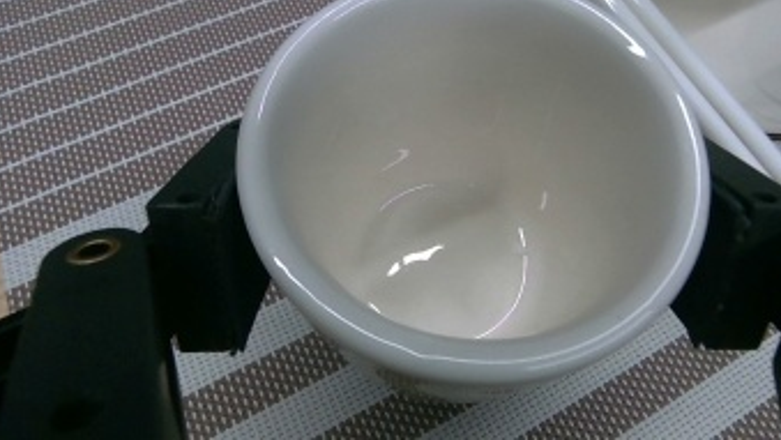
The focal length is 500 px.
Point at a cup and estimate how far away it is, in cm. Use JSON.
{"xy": [468, 173], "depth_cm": 12.7}
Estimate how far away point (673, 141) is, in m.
0.084
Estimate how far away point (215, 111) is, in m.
0.153
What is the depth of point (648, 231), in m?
0.083
